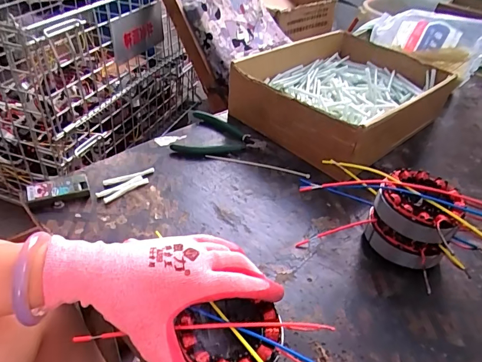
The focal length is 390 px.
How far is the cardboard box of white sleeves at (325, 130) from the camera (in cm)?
65.7
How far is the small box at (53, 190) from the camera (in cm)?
45.9
